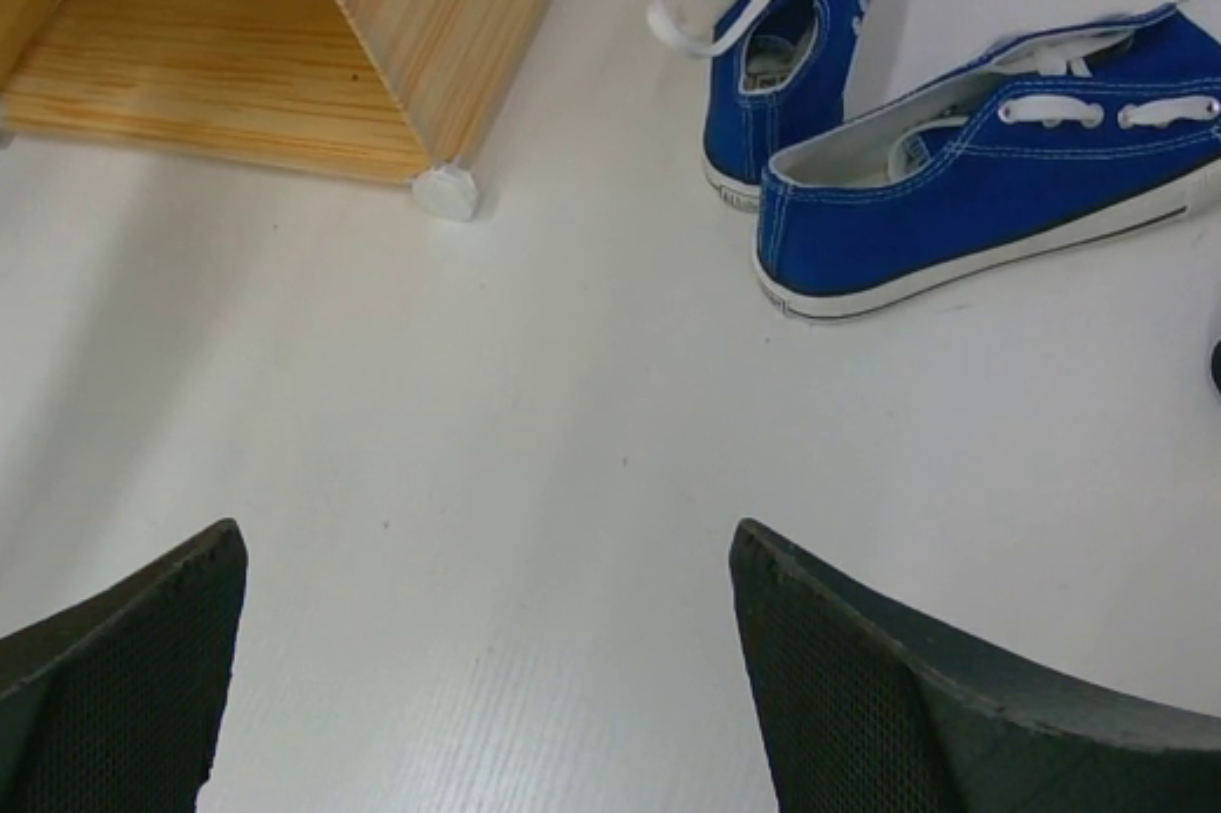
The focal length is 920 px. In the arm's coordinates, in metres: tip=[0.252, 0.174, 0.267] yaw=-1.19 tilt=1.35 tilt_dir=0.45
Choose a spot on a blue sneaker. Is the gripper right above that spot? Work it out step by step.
Blue sneaker: pixel (1100, 130)
Going straight down, the gripper lands at: (684, 747)
Offset right in the image ≈ 0.198 m
Offset up in the image ≈ 0.223 m
Image right, in the arm's axes = (cos(yaw), sin(yaw)) = (cos(-1.19), sin(-1.19)) = (0.372, -0.928)
Image up, in the arm's axes = (-sin(yaw), cos(yaw)) = (0.928, 0.372)
Move = offset right × image right + offset up × image up = 0.198 × (0.372, -0.928) + 0.223 × (0.928, 0.372) = (0.281, -0.101) m
Target = tip + move = (0.252, 0.174) + (0.281, -0.101) = (0.533, 0.073) m
Length of the move = √(0.281² + (-0.101)²) = 0.299 m
Lined up (within 0.02 m)? 0.299 ≥ 0.02, so no
